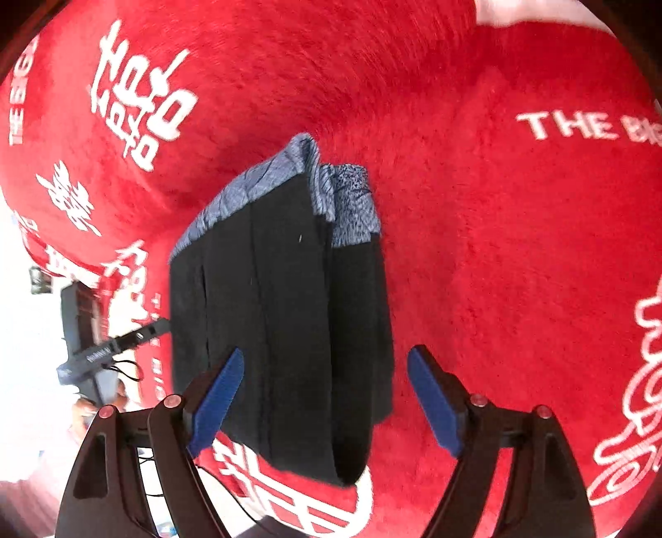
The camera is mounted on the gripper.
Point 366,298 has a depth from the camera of 13.3 cm.
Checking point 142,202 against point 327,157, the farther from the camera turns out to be point 142,202.
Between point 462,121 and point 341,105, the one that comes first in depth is point 462,121.
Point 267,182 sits 13.7 cm from the camera.
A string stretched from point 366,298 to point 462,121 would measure 15.1 cm.
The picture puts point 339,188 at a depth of 15.0 cm.
